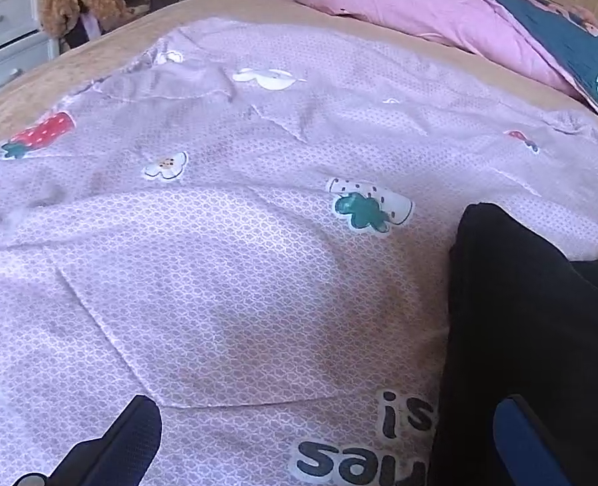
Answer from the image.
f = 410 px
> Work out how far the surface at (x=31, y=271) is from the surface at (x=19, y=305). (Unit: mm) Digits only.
23
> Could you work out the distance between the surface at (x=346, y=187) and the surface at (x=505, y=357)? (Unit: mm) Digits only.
146
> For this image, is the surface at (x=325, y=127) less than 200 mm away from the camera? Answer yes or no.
No
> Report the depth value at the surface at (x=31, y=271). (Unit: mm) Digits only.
199
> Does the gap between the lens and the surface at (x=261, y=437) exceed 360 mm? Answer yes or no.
No
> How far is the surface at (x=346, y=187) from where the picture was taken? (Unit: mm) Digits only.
266
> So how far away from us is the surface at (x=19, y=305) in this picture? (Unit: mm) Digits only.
184
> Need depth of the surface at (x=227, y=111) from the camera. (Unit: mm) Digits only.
360
